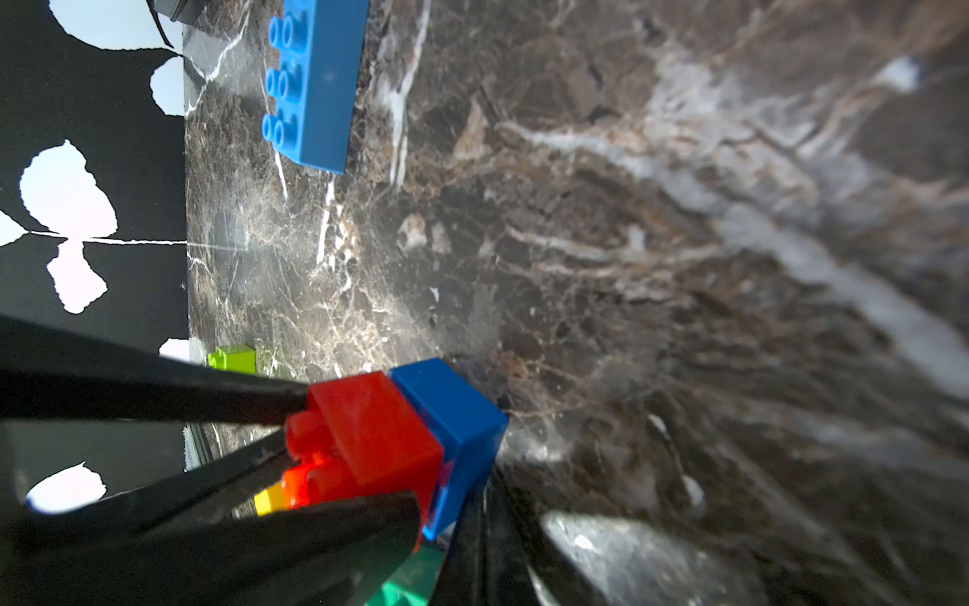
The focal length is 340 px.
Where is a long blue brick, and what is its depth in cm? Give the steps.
Pixel: (314, 78)
Endpoints: (266, 74), (356, 87)
Apparent size = sqrt((356 - 266)^2 + (87 - 74)^2) = 91 px
Physical size: about 3.5 cm
Distance = focal length * physical size / apparent size = 340 * 3.5 / 91 = 13.1 cm
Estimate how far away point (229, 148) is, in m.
0.279
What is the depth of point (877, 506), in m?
0.048
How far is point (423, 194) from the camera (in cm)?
11.3
